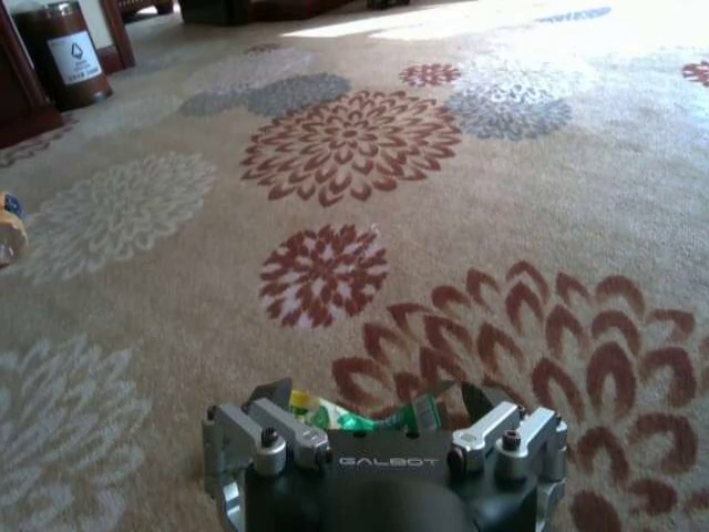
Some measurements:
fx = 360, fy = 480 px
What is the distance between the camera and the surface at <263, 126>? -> 106.4 centimetres
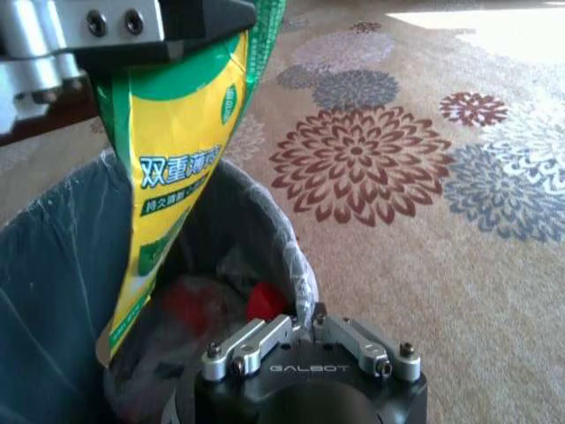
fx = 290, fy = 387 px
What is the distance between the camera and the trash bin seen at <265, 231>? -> 19.8 centimetres
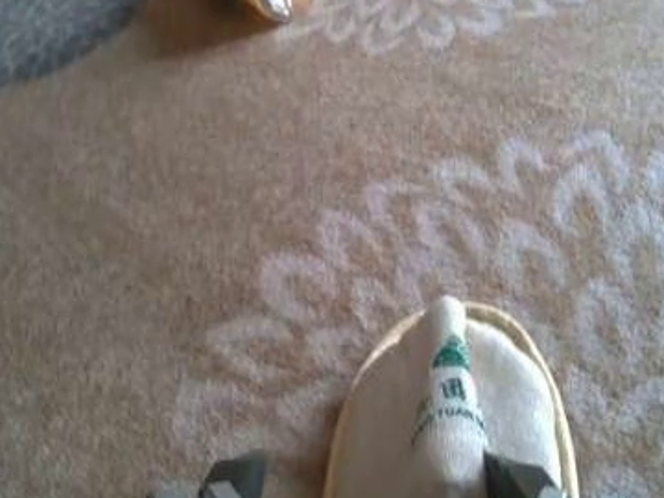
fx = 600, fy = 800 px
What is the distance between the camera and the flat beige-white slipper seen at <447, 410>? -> 21.7 centimetres
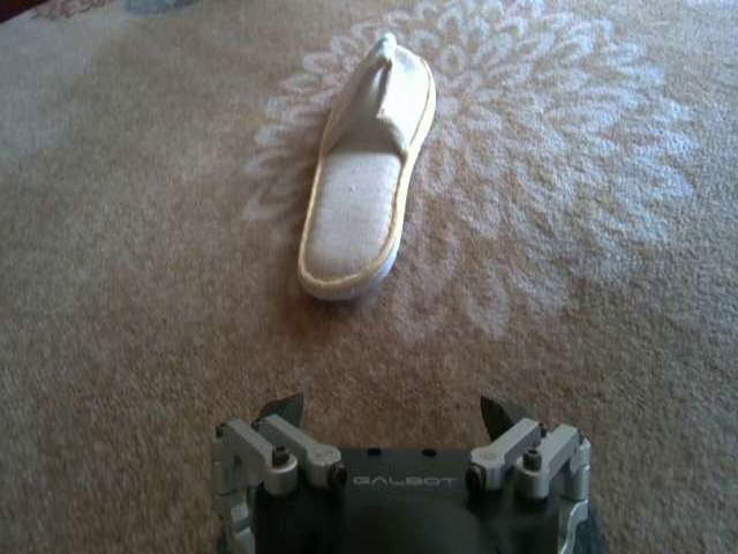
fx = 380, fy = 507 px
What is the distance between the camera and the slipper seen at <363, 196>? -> 30.9 centimetres
